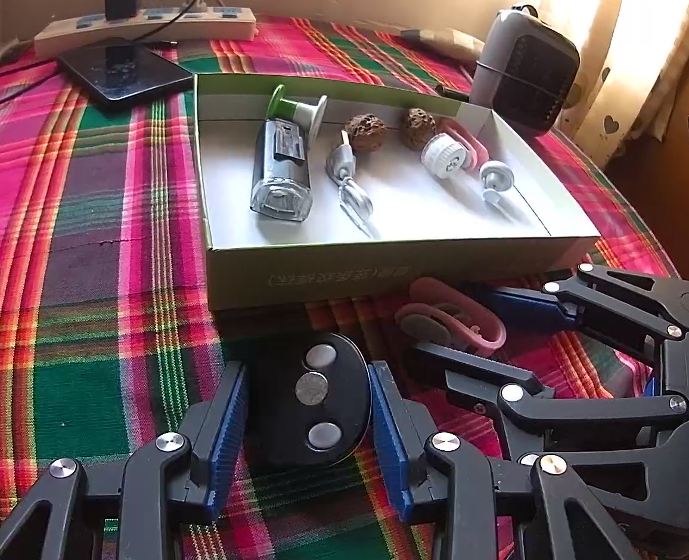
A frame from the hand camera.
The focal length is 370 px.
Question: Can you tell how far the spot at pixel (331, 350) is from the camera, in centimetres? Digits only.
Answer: 11.9

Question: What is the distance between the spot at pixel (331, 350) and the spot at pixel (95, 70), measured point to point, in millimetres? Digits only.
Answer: 294

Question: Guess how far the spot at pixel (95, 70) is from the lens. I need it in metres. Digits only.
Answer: 0.213

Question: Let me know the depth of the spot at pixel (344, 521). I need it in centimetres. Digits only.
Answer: 10.4

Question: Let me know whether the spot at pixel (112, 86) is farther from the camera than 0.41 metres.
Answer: no

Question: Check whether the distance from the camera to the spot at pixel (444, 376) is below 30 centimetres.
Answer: yes

